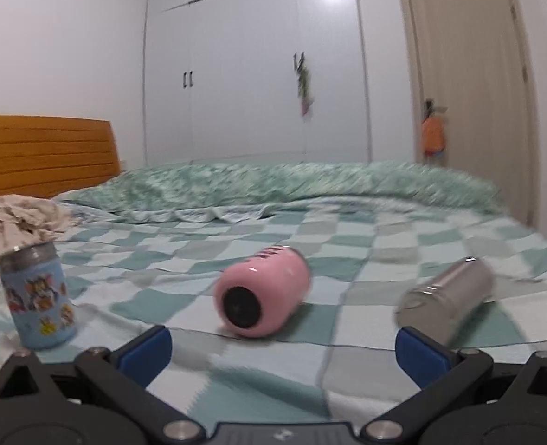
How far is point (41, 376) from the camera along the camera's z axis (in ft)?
0.209

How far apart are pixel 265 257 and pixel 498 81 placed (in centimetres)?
236.7

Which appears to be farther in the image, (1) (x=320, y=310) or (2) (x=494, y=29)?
(2) (x=494, y=29)

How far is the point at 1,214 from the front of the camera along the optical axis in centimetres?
94.3

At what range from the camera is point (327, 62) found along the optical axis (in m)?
2.173

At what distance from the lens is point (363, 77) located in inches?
83.71

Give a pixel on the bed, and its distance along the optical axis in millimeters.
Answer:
(377,238), 769 millimeters

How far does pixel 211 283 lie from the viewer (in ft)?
1.738

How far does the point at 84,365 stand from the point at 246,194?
3.742 feet

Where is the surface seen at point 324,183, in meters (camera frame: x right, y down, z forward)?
(0.169, -0.130, 1.138)

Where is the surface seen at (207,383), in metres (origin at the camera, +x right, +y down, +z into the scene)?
(-0.056, 0.132, 0.259)

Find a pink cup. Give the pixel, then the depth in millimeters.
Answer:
[261,299], 332 millimeters

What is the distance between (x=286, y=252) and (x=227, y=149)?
2.169m

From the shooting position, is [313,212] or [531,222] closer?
[313,212]

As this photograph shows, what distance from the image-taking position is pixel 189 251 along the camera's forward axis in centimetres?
74.1

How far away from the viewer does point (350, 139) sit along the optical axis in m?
2.220

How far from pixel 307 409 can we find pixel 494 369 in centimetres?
17.1

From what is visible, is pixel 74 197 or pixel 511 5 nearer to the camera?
pixel 74 197

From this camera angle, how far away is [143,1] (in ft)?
8.027

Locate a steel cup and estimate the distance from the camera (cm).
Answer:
[445,299], 28.0 cm
